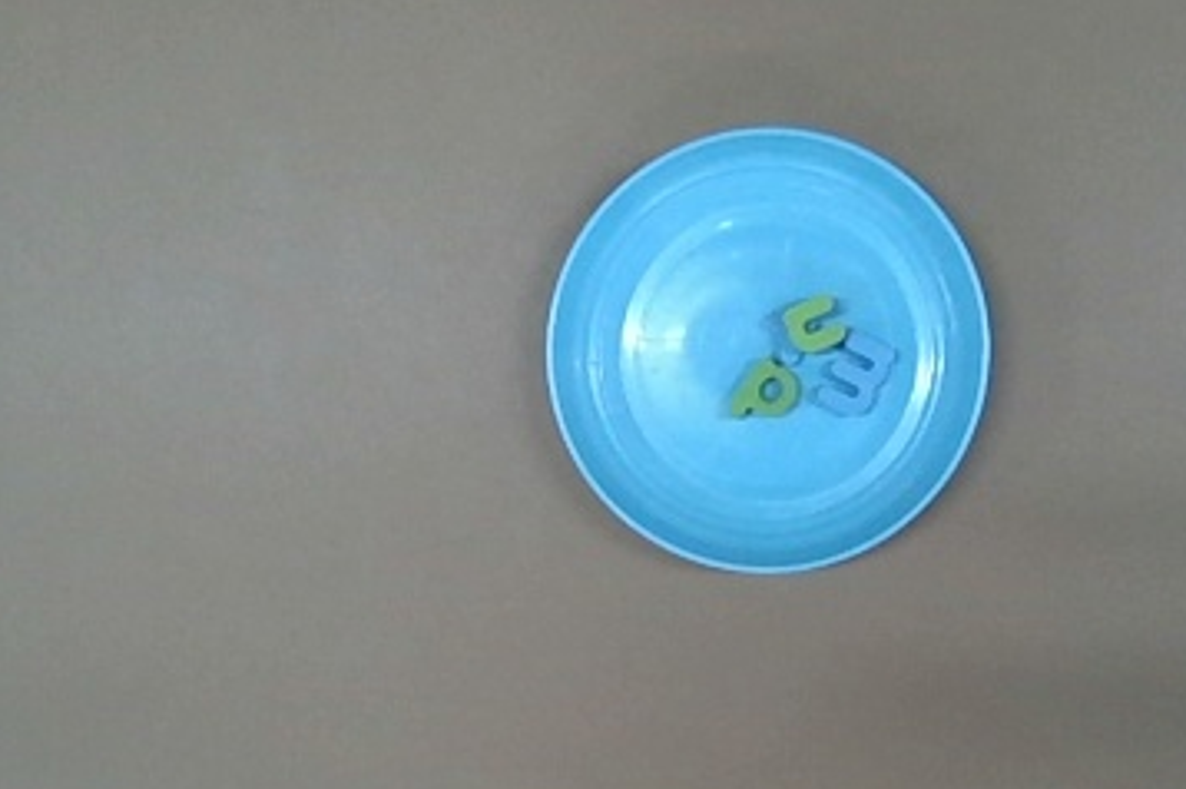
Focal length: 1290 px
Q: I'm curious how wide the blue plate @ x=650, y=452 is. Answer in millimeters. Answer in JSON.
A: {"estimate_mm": 202}
